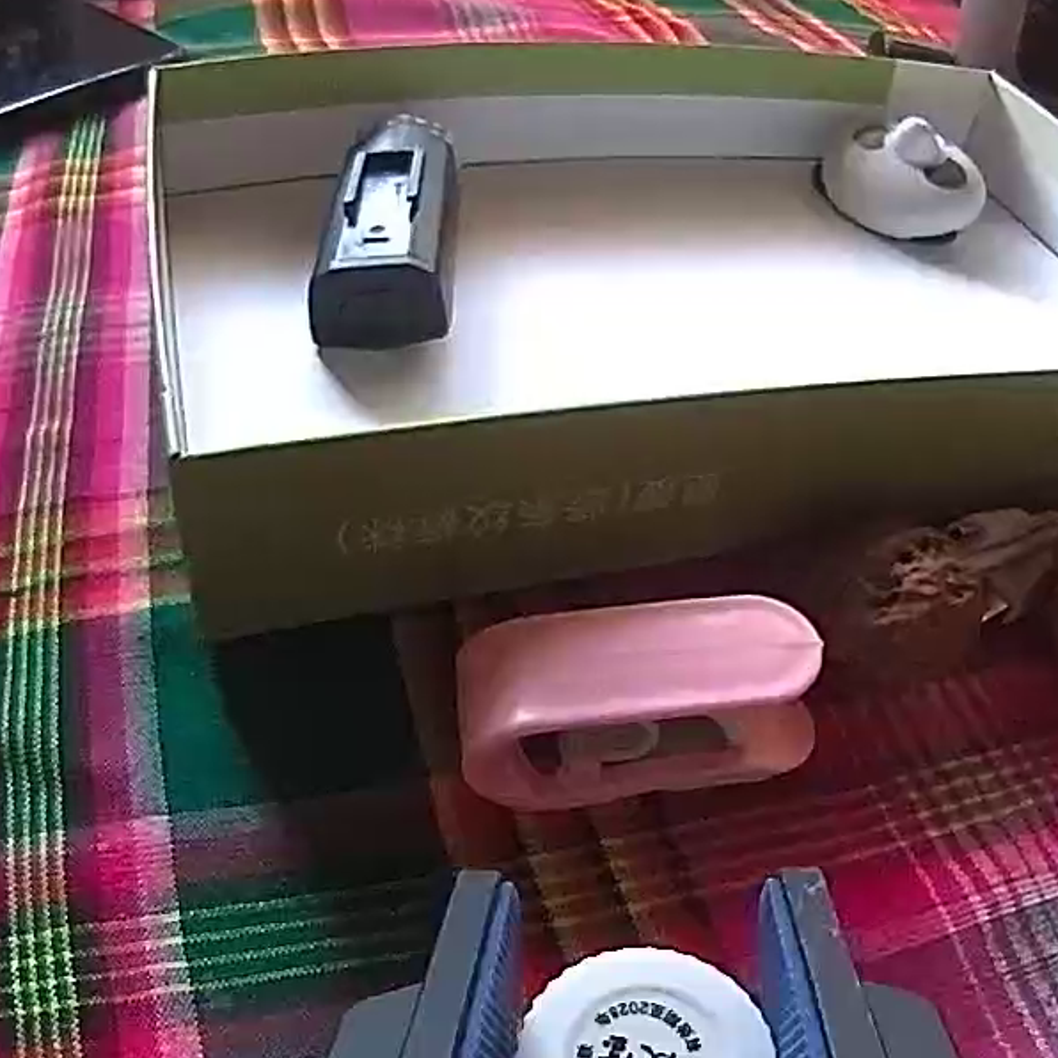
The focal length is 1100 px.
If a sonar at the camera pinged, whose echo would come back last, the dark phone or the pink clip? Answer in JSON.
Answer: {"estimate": "the dark phone"}
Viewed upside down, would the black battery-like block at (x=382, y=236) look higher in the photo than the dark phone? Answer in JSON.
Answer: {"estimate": "yes"}
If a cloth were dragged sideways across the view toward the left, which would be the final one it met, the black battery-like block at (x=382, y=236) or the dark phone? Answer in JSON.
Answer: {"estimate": "the dark phone"}
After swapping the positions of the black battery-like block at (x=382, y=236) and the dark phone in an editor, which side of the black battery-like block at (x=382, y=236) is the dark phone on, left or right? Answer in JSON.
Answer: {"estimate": "right"}
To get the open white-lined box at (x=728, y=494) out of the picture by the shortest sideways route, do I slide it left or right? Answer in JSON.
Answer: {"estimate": "right"}
